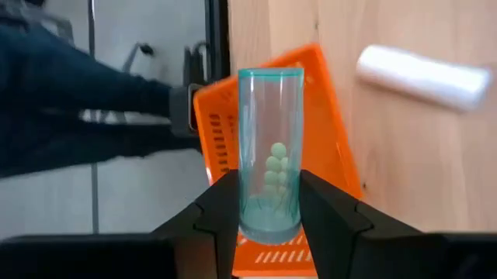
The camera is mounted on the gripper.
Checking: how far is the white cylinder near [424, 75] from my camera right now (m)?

0.167 metres

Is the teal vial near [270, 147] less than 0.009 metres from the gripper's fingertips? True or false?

False

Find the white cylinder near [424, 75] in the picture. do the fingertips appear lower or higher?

Lower

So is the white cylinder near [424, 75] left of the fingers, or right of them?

Right

